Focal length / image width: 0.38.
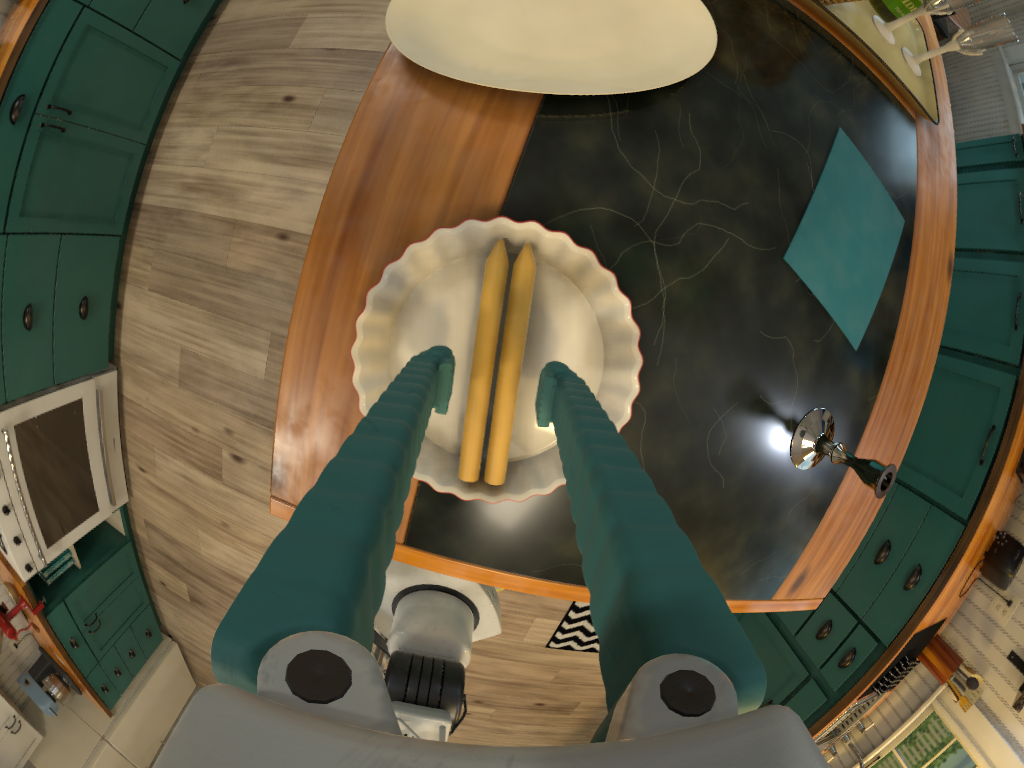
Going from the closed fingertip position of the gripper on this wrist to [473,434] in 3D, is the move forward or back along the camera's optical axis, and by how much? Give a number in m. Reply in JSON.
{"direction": "forward", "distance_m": 0.039}

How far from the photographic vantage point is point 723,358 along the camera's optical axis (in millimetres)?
377

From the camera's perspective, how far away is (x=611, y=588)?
0.284 feet

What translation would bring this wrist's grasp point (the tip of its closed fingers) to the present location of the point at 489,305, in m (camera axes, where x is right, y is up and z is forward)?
(-0.006, 0.066, 0.016)

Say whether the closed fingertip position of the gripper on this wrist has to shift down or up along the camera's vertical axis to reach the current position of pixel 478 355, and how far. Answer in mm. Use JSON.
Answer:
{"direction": "up", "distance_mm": 25}

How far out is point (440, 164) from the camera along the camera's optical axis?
0.323m

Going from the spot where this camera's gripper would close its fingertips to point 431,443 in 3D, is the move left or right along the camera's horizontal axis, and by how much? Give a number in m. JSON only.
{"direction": "left", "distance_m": 0.067}

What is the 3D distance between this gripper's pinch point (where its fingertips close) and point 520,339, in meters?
0.050

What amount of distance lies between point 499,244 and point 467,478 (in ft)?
0.694

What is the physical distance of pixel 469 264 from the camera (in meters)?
0.341

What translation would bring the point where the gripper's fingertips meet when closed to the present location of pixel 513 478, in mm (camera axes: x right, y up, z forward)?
(14, -92, 69)

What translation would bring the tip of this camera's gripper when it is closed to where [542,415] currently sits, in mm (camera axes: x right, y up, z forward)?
(35, -22, -27)

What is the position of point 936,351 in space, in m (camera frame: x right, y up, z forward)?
(0.759, 0.058, 0.389)

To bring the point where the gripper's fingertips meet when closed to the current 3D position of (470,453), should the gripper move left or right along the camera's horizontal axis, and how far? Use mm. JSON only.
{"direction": "left", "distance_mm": 25}

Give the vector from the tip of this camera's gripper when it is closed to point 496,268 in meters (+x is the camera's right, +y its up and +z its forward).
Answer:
(0.000, 0.097, 0.010)

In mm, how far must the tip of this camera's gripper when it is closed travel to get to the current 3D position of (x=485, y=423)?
59

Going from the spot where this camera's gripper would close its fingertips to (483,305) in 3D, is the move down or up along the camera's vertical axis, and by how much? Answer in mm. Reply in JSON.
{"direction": "up", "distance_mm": 67}

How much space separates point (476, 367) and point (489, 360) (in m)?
0.013

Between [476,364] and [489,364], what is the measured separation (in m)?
0.011

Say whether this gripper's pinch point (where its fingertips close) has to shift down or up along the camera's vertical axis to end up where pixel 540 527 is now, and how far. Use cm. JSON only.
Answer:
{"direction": "down", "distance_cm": 16.1}
